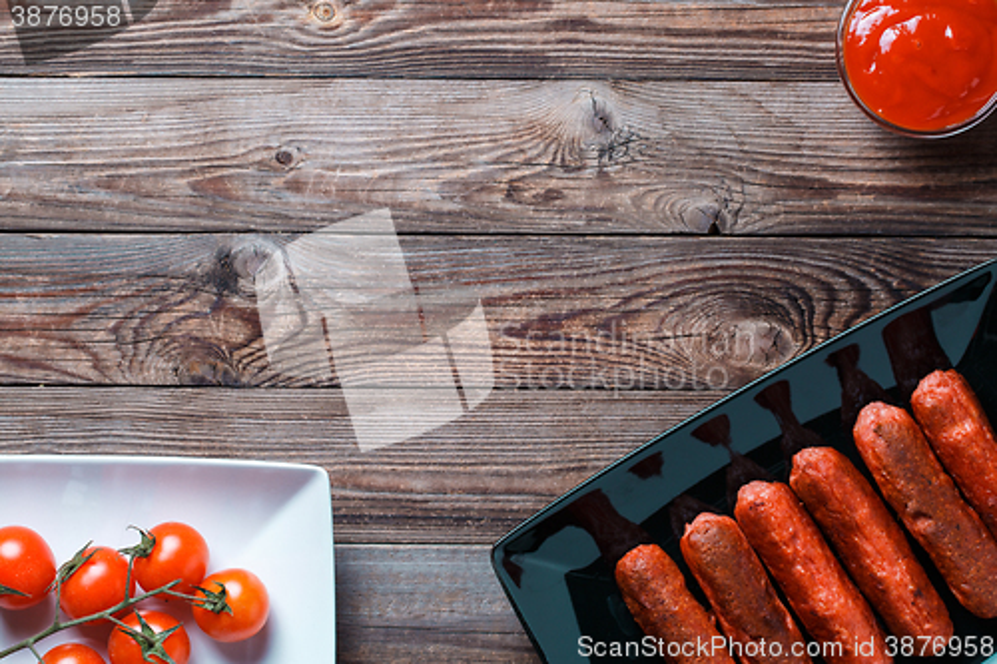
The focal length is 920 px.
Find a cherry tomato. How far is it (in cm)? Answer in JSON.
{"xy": [240, 605], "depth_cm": 40.1}
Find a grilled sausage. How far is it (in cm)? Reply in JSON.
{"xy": [870, 543], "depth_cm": 39.4}
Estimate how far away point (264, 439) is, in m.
0.441
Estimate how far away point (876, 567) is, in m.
0.394
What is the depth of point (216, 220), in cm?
44.5
